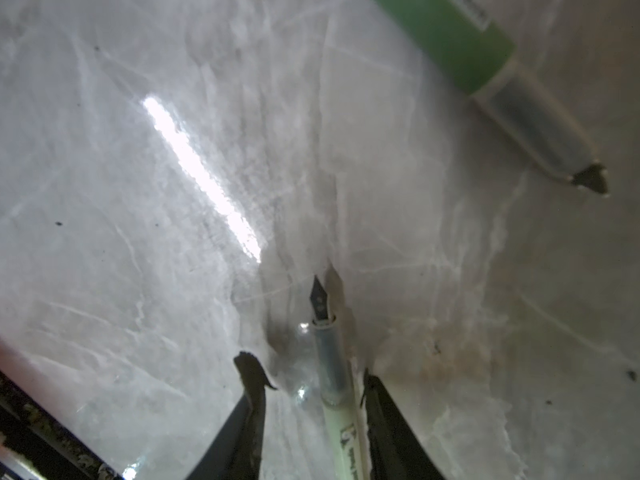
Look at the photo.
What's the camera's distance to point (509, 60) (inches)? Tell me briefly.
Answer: Looking through the camera, point (509, 60) is about 2.3 inches away.
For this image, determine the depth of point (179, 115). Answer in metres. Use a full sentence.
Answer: Seen from the camera, point (179, 115) lies at a depth of 0.074 metres.
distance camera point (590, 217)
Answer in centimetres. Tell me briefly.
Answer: Point (590, 217) sits 7.9 centimetres from the camera.
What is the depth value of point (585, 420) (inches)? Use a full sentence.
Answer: The estimated depth of point (585, 420) from the camera is 4.1 inches.
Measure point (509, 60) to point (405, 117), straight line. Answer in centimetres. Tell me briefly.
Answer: Between point (509, 60) and point (405, 117), the distance is 2.3 centimetres.
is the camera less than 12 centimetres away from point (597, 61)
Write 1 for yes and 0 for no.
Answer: 1
